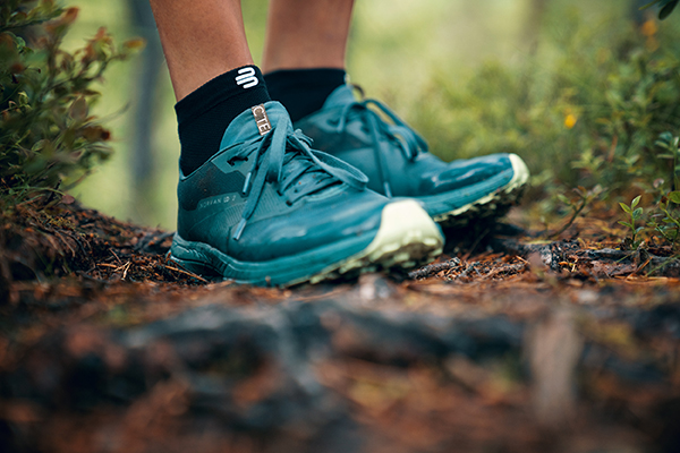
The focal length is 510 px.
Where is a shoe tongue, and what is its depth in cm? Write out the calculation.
Location: (254, 124)
Endpoints: (220, 143), (285, 109)
Size in the image = √((285 − 220)² + (143 − 109)²) = 73 px
Actual size ≈ 6.9 cm
Distance = focal length × actual size ÷ size in the image = 510 × 6.9 ÷ 73 = 48.2 cm
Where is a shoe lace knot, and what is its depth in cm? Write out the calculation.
Location: (290, 169)
Endpoints: (246, 174), (363, 173)
Size in the image = √((363 − 246)² + (174 − 173)²) = 117 px
Actual size ≈ 10.5 cm
Distance = focal length × actual size ÷ size in the image = 510 × 10.5 ÷ 117 = 45.8 cm
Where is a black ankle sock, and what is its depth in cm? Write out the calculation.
Location: (215, 112)
Endpoints: (179, 164), (255, 66)
Size in the image = √((255 − 179)² + (164 − 66)²) = 124 px
Actual size ≈ 11.9 cm
Distance = focal length × actual size ÷ size in the image = 510 × 11.9 ÷ 124 = 48.9 cm
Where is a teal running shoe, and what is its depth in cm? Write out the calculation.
Location: (290, 211)
Endpoints: (179, 190), (442, 240)
Size in the image = √((442 − 179)² + (240 − 190)²) = 268 px
Actual size ≈ 23.4 cm
Distance = focal length × actual size ÷ size in the image = 510 × 23.4 ÷ 268 = 44.5 cm
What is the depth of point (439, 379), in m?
0.279
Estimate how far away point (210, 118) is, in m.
0.487
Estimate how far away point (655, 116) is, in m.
0.644
